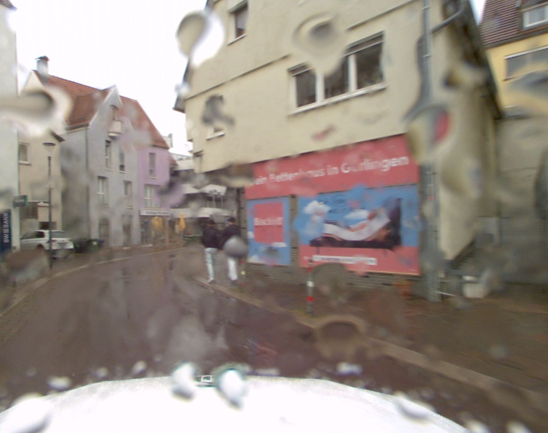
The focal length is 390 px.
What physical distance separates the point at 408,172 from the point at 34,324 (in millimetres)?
7543

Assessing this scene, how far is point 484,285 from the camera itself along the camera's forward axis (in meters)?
8.30

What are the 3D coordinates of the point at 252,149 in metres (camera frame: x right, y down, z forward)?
(-0.70, -1.85, 11.08)

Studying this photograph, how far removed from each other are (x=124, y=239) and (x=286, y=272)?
77.6 ft

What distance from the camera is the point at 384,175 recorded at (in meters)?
8.83

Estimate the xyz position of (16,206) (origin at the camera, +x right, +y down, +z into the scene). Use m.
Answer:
(-11.08, -0.46, 15.07)

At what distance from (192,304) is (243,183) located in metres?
4.72

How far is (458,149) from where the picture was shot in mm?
9171

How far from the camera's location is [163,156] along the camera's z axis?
35.5 metres

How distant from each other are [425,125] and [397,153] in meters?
1.03

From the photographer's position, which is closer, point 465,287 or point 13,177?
point 465,287

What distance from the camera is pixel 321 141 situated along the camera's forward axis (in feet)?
31.7

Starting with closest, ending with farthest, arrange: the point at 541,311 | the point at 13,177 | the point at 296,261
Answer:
the point at 541,311, the point at 296,261, the point at 13,177

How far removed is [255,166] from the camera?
11.2 meters

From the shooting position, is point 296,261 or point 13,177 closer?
point 296,261

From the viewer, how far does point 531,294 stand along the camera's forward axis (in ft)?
28.8

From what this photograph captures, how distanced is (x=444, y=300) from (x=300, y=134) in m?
4.93

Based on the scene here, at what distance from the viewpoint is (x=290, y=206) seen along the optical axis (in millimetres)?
10408

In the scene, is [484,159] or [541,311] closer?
[541,311]

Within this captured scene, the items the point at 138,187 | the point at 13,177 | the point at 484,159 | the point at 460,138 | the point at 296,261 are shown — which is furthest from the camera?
the point at 138,187

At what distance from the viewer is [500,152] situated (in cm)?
1795

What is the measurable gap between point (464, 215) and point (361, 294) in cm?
315

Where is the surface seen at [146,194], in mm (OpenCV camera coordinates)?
(-11699, -2014, 34001)
